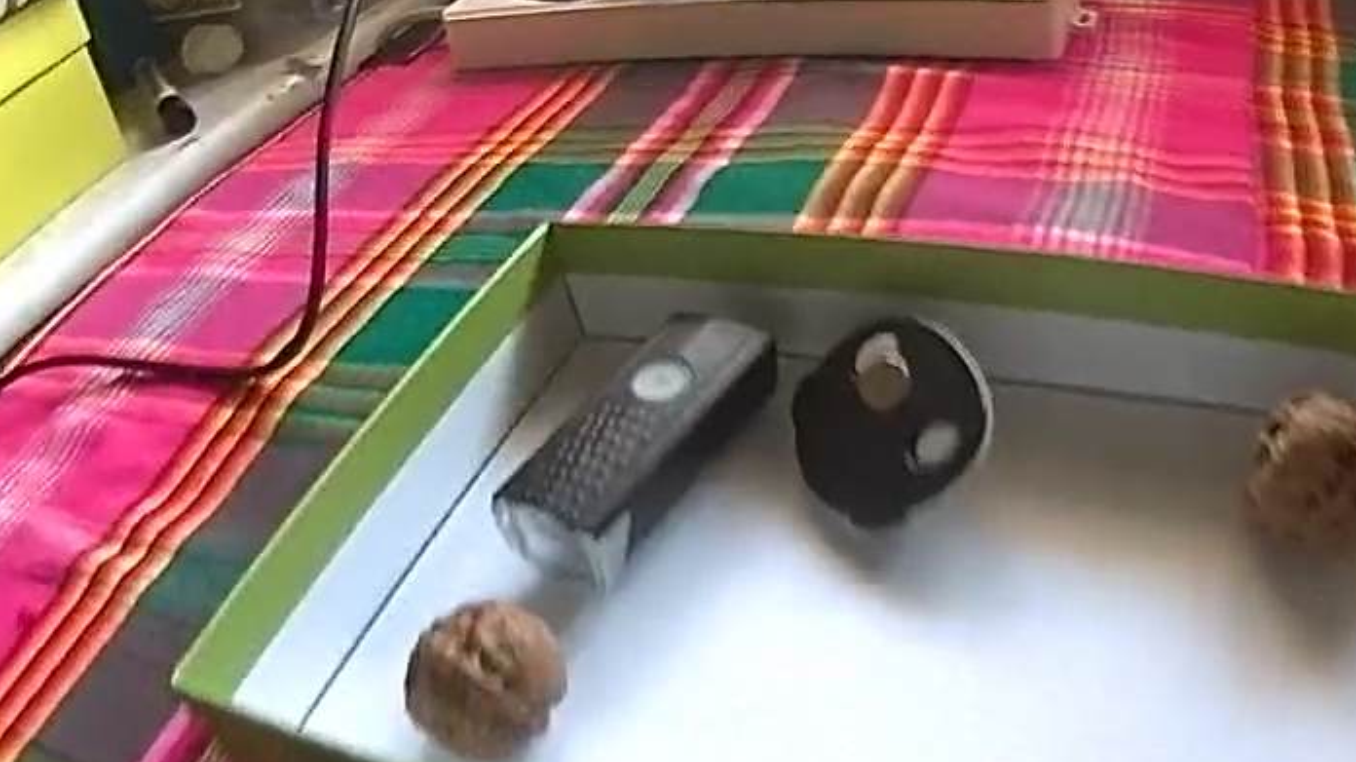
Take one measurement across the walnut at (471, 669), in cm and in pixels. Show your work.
Physical size ~ 2.6 cm
Edge pixels: (417, 640), (549, 711)
Size in the image = sqrt((549 - 417)**2 + (711 - 640)**2) = 150 px
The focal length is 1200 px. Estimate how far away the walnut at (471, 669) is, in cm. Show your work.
Distance = focal length * physical size / size in the image = 1200 * 2.6 / 150 = 20.8 cm
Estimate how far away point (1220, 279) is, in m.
0.222
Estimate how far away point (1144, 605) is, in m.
0.213
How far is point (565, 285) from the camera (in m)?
0.285
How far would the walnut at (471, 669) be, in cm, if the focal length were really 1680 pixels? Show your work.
Distance = focal length * physical size / size in the image = 1680 * 2.6 / 150 = 29.1 cm
